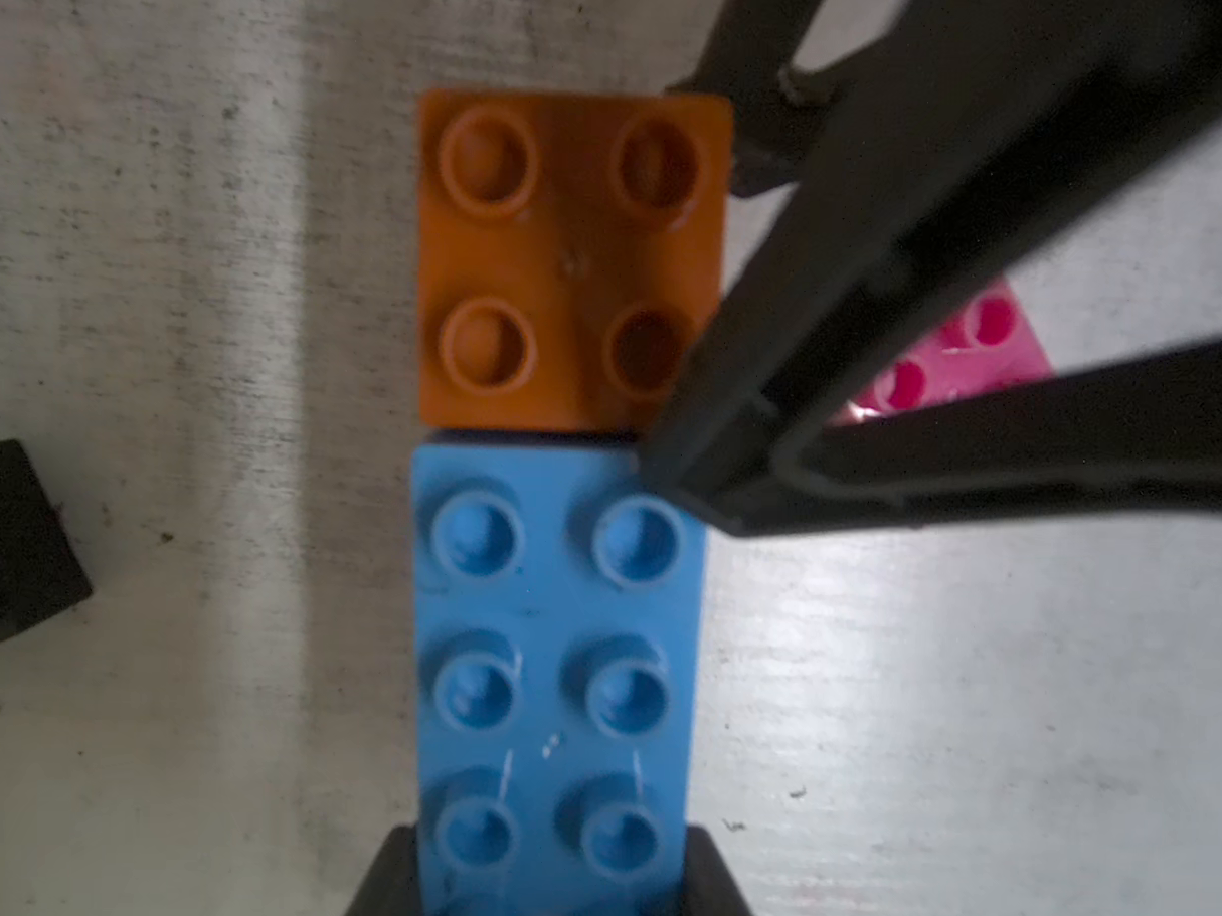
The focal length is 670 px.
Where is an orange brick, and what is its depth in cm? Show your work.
Position in the image: (568, 191)
Edges: (418, 260), (719, 264)
Size in the image = √((719 − 418)² + (264 − 260)²) = 301 px
Actual size ≈ 3.3 cm
Depth = focal length × actual size ÷ size in the image = 670 × 3.3 ÷ 301 = 7.3 cm
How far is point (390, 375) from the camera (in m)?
0.13
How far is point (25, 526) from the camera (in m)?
0.12
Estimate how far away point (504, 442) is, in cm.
7.8
